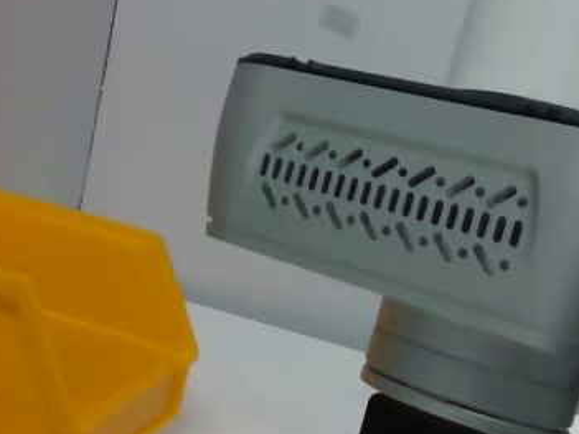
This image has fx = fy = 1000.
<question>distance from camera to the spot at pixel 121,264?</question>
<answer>About 55.8 centimeters from the camera.</answer>
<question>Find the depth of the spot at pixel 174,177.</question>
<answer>Approximately 88.1 centimeters.</answer>
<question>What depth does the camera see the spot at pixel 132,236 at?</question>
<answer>It's roughly 55.6 centimeters from the lens.</answer>
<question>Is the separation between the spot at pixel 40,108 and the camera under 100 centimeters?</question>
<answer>yes</answer>
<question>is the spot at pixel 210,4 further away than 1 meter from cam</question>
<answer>no</answer>
